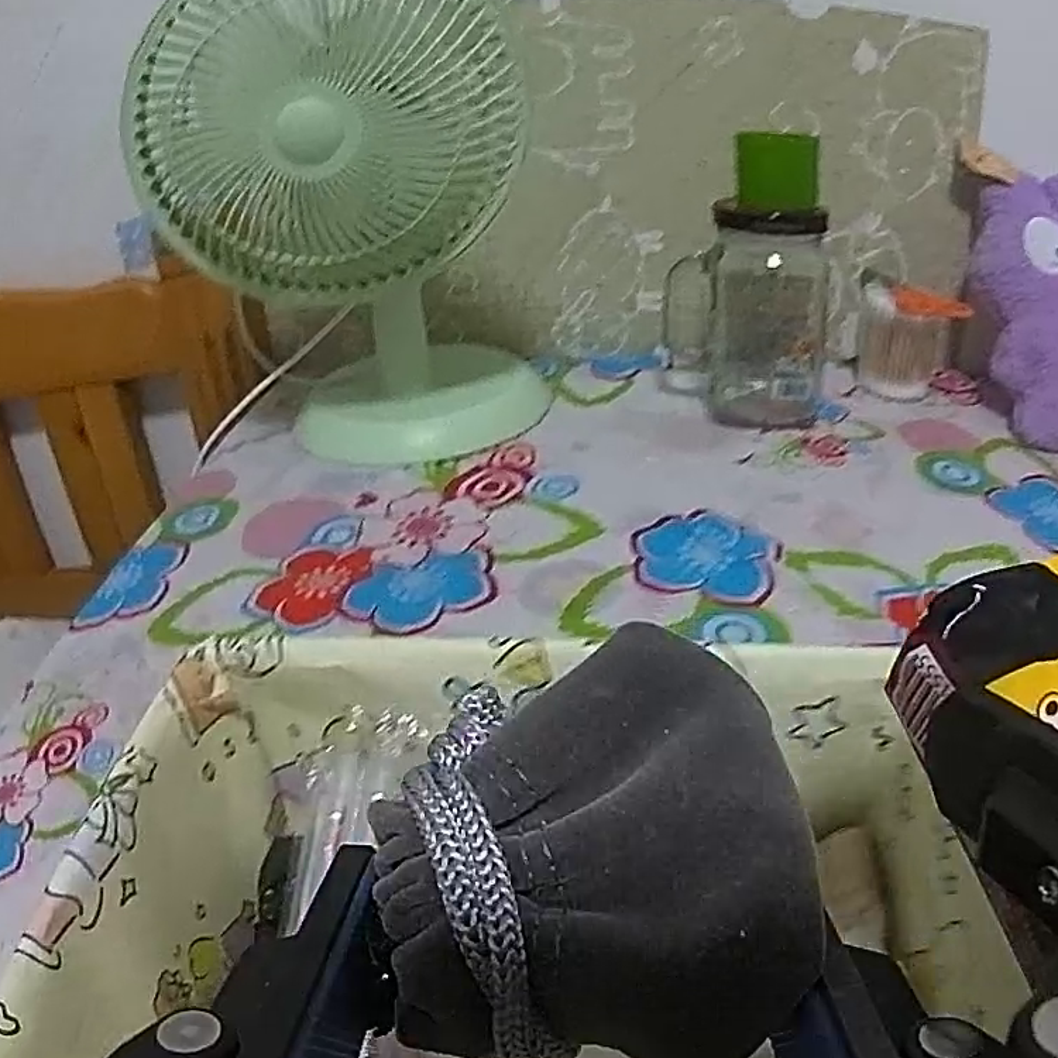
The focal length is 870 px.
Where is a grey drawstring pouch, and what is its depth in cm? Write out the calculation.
Pixel: (603, 864)
Endpoints: (376, 899), (808, 825)
Size in the image = √((808 − 376)² + (899 − 825)²) = 438 px
Real size ≈ 5.1 cm
Depth = focal length × real size / size in the image = 870 × 5.1 / 438 = 10.1 cm
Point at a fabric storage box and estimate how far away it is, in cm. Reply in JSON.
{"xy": [140, 927], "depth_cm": 17.3}
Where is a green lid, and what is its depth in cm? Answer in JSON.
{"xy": [775, 169], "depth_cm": 44.3}
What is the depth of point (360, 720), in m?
0.22
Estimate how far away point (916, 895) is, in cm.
18.4
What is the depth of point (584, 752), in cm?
10.6
